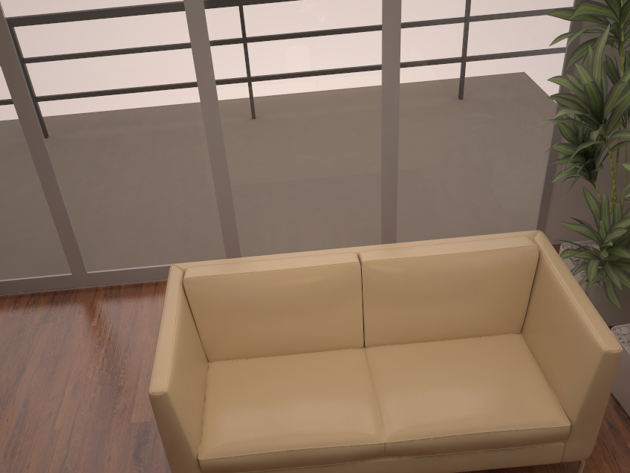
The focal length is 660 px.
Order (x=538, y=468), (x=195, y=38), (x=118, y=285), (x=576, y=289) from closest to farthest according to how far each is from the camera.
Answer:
(x=576, y=289) → (x=538, y=468) → (x=195, y=38) → (x=118, y=285)

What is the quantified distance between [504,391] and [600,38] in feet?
5.18

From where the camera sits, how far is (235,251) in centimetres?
426

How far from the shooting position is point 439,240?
10.2 ft

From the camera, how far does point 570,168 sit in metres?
3.48

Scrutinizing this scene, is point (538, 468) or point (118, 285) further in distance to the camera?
point (118, 285)

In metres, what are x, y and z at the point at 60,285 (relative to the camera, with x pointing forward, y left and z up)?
(4.29, 1.69, -0.32)

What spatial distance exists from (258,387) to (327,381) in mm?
311

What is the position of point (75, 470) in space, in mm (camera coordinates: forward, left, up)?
(3048, 1158, -1125)

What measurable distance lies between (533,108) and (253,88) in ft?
5.32

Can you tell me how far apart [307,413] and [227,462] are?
0.39 m

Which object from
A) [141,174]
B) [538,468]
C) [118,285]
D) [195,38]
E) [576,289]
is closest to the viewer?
[576,289]

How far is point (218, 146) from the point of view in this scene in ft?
12.7

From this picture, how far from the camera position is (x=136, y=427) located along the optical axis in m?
3.26

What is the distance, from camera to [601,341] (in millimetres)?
2476

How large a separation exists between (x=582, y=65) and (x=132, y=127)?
2349 millimetres

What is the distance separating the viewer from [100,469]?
304 centimetres

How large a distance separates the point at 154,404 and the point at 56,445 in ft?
3.74

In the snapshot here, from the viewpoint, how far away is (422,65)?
3.73 metres

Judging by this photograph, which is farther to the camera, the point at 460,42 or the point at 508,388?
the point at 460,42

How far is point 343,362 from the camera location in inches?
119

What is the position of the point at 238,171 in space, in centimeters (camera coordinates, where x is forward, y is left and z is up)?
(397, 46, 39)

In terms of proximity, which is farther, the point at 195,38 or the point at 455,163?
the point at 455,163
